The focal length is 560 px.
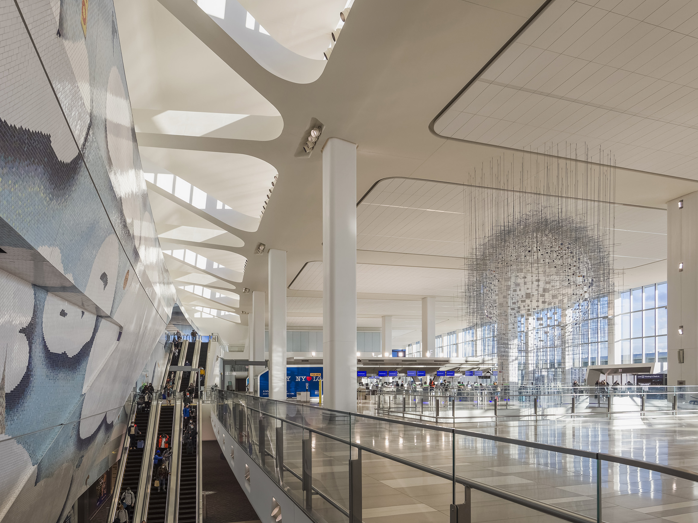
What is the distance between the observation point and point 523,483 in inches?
114

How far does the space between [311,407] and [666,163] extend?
11.6 metres

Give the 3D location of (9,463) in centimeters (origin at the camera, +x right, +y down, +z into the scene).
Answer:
(-317, 189, 501)

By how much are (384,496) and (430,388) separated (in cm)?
2771

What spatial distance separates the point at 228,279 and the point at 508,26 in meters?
23.4

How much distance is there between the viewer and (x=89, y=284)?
266 inches

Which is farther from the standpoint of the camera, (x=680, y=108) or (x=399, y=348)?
(x=399, y=348)

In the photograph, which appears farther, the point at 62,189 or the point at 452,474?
the point at 62,189

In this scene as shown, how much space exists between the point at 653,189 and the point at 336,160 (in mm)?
9486

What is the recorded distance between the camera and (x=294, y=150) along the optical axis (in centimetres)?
1282

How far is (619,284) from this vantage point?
3165 cm

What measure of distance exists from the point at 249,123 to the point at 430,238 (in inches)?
486

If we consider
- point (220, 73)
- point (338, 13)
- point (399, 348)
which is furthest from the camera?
point (399, 348)

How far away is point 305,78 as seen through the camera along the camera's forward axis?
32.4 ft

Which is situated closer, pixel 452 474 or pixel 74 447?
pixel 452 474

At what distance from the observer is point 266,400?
972 cm

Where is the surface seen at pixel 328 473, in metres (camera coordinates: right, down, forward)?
(-0.22, 2.24, 5.78)

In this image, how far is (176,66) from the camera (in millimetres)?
12474

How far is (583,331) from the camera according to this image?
13473 millimetres

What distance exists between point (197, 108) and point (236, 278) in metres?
17.1

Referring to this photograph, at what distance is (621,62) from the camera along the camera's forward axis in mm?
9557

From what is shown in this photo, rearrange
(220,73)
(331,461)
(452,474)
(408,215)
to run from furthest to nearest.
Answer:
(408,215) → (220,73) → (331,461) → (452,474)

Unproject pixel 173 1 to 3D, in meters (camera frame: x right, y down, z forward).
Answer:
(-2.53, -3.73, 8.07)
